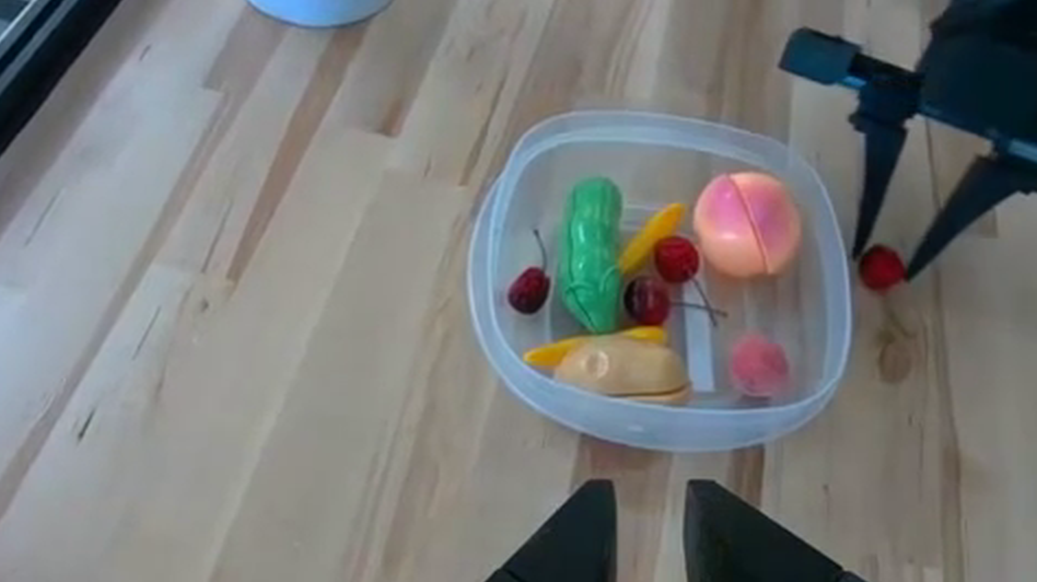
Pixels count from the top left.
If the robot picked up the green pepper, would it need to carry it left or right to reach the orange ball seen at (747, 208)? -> right
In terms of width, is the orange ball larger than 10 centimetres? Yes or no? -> no
